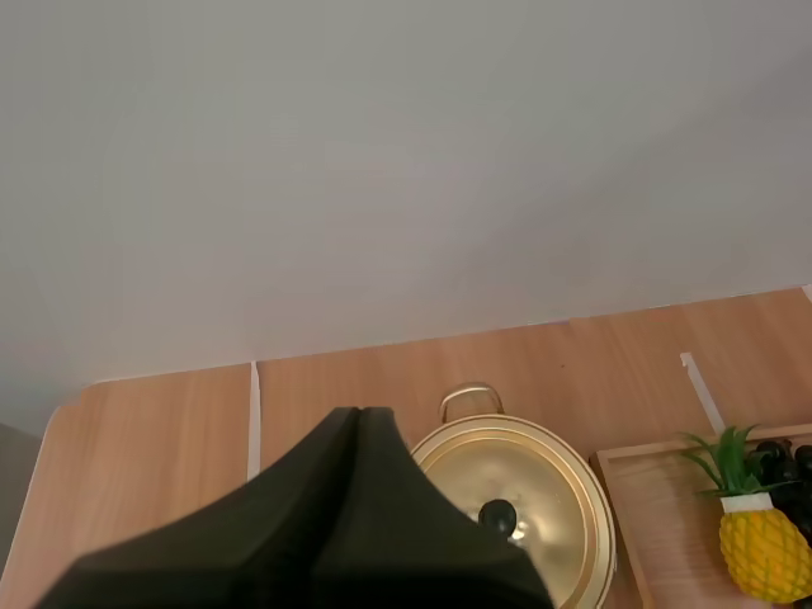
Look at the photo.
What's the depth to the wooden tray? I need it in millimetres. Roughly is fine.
418 millimetres
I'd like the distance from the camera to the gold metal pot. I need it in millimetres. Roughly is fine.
388 millimetres
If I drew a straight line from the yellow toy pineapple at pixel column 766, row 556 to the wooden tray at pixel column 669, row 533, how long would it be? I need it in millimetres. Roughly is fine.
75 millimetres
